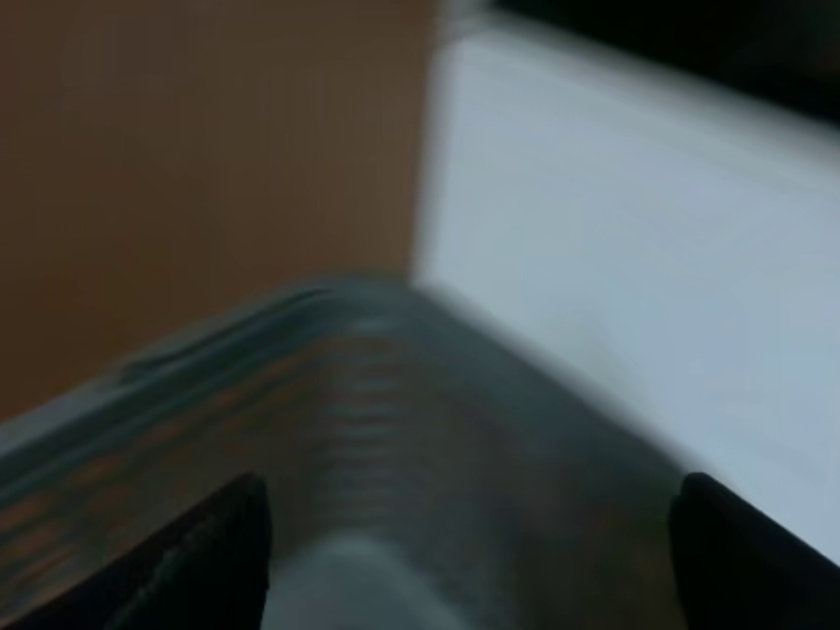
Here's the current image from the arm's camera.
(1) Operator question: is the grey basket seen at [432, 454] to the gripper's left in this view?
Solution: Yes.
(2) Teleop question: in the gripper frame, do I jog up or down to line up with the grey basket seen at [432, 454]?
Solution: Down.
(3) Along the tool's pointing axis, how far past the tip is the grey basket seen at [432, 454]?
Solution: 10.4 inches.
